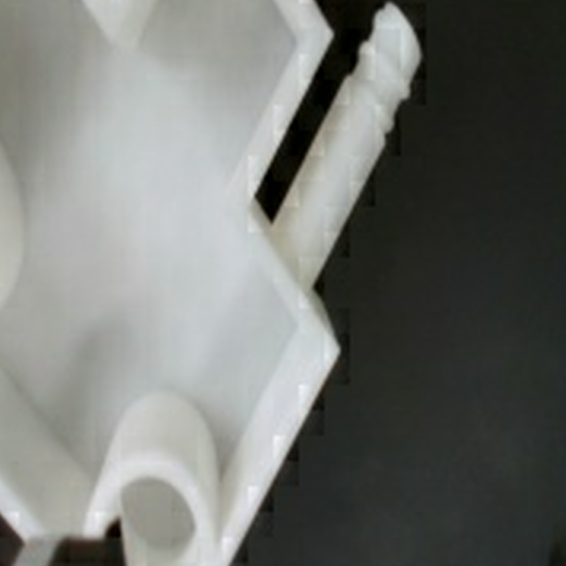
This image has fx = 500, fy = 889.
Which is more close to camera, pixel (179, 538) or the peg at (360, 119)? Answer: the peg at (360, 119)
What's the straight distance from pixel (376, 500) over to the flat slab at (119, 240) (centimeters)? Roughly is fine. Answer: 9 cm
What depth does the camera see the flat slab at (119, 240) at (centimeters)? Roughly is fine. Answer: 15 cm
